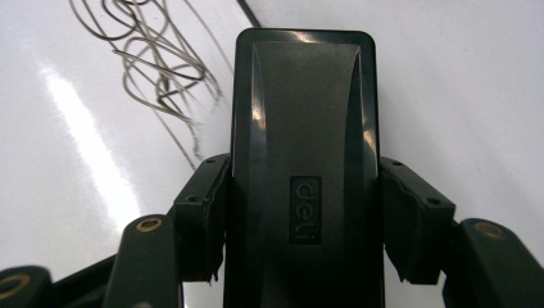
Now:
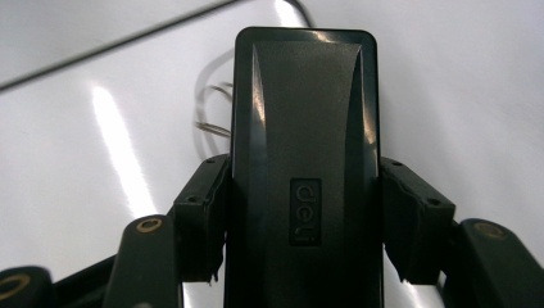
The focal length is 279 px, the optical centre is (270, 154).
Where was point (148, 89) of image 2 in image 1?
out of view
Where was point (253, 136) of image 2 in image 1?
moved
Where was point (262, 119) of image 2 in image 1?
moved
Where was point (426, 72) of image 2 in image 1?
out of view
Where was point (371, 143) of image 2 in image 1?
moved
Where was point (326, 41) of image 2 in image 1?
moved
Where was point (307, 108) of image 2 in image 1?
moved
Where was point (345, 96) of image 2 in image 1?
moved
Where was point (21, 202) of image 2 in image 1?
out of view
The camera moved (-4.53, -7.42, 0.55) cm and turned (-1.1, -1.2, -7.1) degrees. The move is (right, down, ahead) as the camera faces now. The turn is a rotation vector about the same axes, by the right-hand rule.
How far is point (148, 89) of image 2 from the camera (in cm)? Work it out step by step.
In image 1: out of view, so can't triangulate
Depth ≈ 12.0 cm
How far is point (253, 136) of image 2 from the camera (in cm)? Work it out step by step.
In image 1: it moved, so can't triangulate
Depth ≈ 8.0 cm
